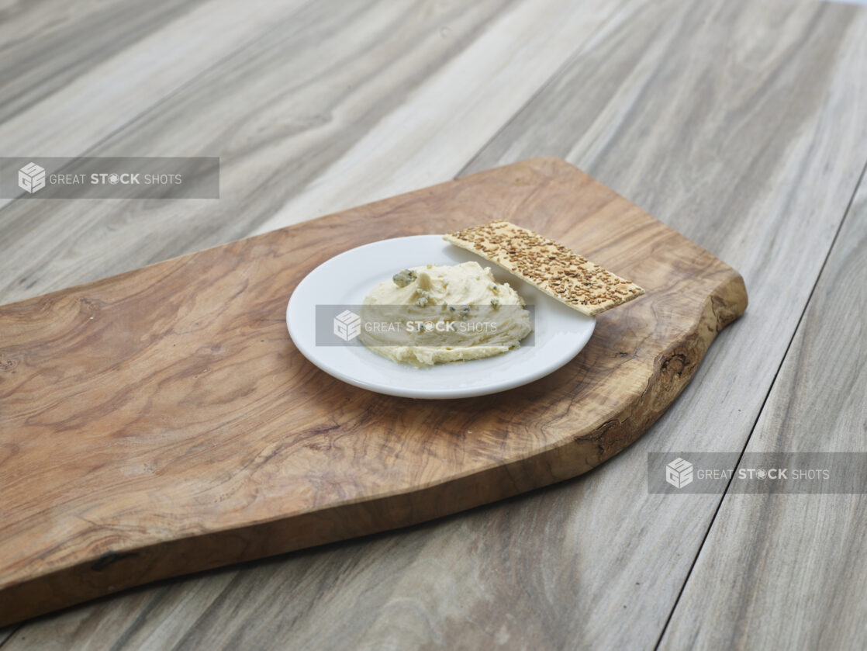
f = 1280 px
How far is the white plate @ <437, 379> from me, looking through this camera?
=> Depth: 64.5 cm.
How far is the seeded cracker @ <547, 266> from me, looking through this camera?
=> Depth: 70.9 cm.
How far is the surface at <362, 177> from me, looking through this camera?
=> Depth: 93.9 cm.
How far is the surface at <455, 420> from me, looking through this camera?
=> Depth: 64.3 cm.
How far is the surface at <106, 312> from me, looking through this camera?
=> Depth: 71.5 cm.
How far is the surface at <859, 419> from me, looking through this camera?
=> Depth: 68.1 cm.
